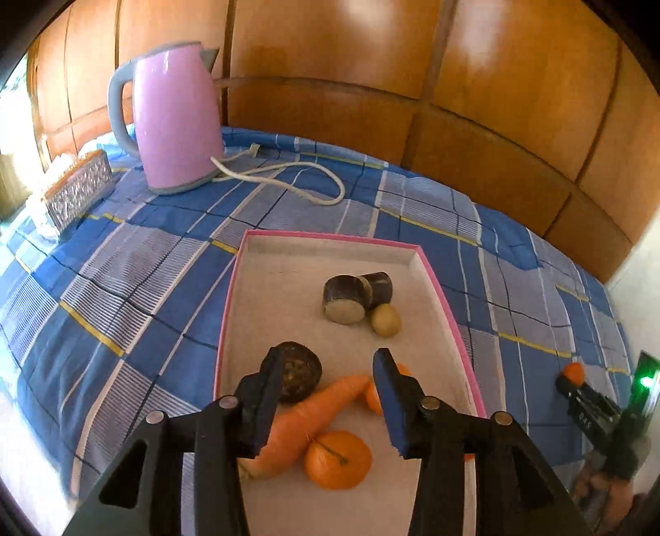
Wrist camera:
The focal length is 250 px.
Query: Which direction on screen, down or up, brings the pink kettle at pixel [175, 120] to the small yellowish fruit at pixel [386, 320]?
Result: down
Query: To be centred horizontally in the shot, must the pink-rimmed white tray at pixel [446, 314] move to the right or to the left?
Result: left
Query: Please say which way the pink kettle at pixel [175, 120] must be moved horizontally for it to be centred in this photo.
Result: right
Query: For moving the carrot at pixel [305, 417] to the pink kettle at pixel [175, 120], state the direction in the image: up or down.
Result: up
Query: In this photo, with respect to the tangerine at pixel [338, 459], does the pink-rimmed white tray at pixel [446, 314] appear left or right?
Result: right
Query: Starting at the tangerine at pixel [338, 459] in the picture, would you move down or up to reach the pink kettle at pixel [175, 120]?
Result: up
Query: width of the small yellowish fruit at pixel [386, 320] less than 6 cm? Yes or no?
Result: yes
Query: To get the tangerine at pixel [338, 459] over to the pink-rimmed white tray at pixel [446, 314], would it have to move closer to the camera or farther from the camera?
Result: farther
